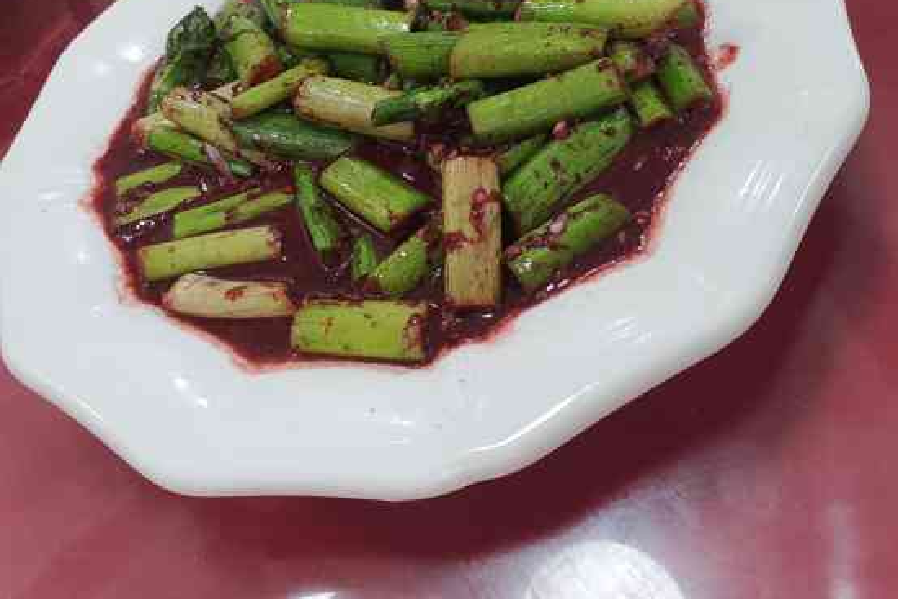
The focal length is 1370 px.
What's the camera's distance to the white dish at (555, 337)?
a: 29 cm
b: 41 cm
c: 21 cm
b: 41 cm
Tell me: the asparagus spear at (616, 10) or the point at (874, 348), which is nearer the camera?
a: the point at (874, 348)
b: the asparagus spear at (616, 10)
a: the point at (874, 348)
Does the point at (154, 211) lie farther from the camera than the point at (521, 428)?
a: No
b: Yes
b: Yes
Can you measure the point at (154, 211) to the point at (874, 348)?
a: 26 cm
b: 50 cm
a: 26 cm
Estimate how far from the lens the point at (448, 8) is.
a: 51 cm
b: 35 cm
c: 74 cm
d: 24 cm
a: 51 cm
